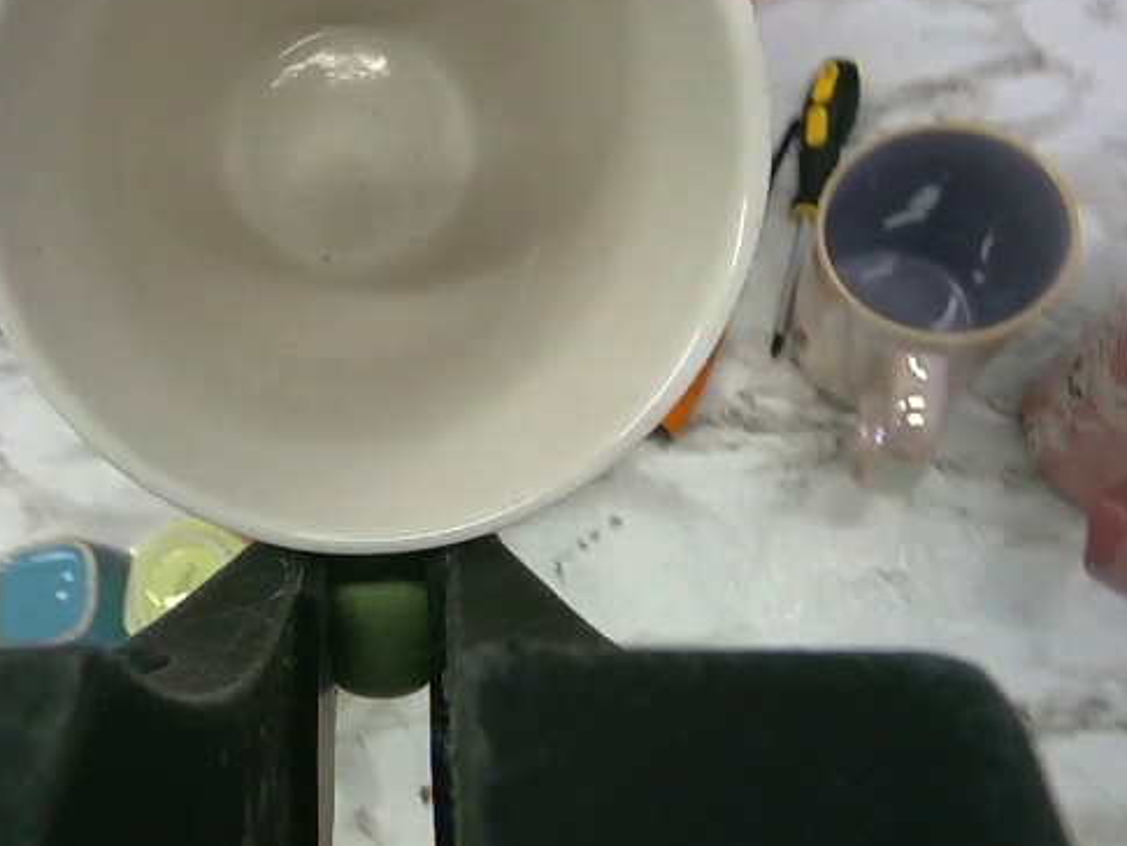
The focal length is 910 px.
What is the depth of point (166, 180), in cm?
12.3
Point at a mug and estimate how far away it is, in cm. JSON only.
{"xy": [946, 228], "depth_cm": 38.8}
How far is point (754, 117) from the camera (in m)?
0.097
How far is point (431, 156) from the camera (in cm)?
14.6
